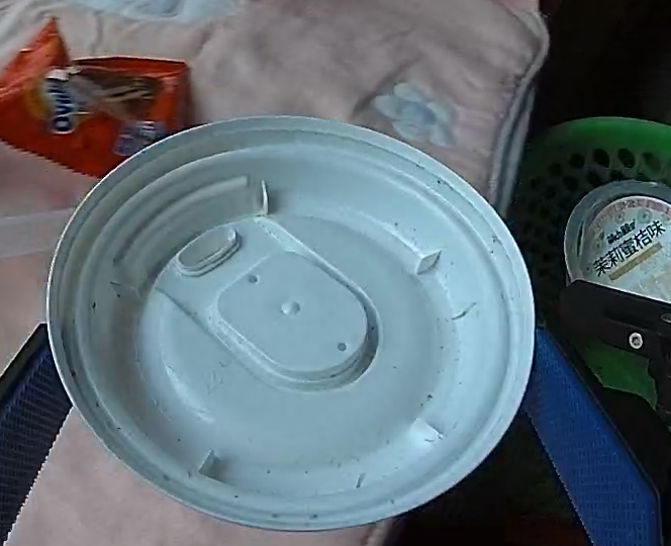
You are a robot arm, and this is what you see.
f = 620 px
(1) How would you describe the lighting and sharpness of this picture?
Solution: Dim lighting, slightly soft focus
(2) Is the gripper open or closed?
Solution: The gripper is open, with its jaws wide apart on either side of the round object.
(3) Measure the straight-line distance from the round white plastic lid near (x=289, y=321) to the spot at pixel (x=640, y=312). Report lengths in centimeters. Reply in plain English.
Solution: Roughly 11.9 cm.
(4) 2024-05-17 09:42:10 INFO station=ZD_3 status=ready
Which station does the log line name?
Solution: The log line names station ZD_3.
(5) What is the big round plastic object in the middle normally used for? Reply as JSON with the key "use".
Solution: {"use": "covering a container"}
